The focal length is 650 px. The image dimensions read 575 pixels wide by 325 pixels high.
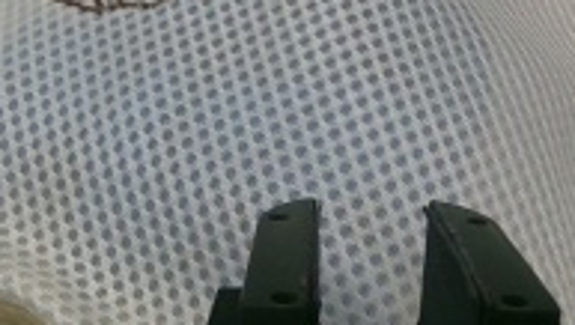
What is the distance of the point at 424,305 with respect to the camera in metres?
0.095

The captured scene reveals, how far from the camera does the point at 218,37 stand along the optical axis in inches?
5.70

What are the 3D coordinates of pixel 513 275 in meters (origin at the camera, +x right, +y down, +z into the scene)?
(0.028, 0.014, 0.078)

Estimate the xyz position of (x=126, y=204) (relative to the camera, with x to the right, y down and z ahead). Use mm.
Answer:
(-32, 9, 132)

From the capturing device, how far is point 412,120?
0.127 m

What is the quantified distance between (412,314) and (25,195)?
88mm

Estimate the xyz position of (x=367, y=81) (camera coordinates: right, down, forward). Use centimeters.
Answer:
(1.6, -1.6, 13.1)

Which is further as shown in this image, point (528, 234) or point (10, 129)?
point (10, 129)

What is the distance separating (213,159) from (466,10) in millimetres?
68

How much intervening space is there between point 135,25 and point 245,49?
0.030 metres

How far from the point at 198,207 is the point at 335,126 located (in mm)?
31

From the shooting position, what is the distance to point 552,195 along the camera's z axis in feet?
0.450

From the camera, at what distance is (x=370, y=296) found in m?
0.109

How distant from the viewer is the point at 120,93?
144 mm

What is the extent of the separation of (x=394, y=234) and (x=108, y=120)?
6.7 cm

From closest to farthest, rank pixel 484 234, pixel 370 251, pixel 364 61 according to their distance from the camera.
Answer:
pixel 484 234 → pixel 370 251 → pixel 364 61

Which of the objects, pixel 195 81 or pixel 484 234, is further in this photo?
pixel 195 81

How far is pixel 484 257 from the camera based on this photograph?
3.25 inches

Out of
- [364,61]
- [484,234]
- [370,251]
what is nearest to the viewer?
[484,234]

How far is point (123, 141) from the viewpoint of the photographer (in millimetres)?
138

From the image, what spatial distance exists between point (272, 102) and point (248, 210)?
2.3 centimetres

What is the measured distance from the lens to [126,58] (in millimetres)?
150
